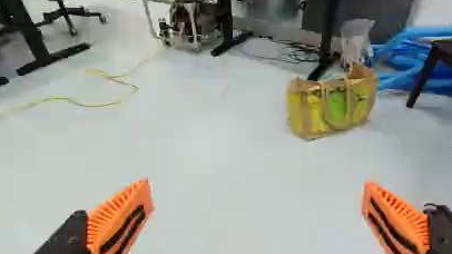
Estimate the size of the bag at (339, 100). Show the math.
Actual size ≈ 49.3 cm
Opposite edges: (287, 112), (375, 92)
Size in pixels = √((375 − 287)² + (112 − 92)²) = 90 px
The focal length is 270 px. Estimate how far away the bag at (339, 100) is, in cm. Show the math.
Distance = focal length × actual size ÷ size in pixels = 270 × 49.3 ÷ 90 = 147.9 cm
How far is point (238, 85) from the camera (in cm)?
193.2
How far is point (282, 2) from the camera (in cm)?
235.0
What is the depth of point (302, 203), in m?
1.177
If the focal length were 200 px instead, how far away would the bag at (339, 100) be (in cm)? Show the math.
Distance = focal length × actual size ÷ size in pixels = 200 × 49.3 ÷ 90 = 109.6 cm
